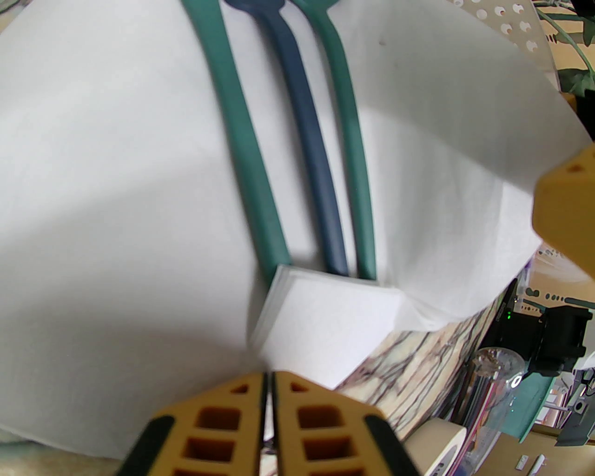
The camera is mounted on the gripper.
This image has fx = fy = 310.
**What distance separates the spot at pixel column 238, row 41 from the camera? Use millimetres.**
Approx. 76 millimetres

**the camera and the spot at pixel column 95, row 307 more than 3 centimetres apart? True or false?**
True

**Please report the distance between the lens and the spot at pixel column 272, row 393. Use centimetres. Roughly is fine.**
Approx. 8 centimetres

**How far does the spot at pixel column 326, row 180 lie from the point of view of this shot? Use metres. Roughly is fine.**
Approx. 0.09 metres

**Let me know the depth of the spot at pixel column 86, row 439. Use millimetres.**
Approx. 59 millimetres

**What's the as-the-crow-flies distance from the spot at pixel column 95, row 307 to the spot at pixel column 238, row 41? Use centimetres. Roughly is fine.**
Approx. 8 centimetres

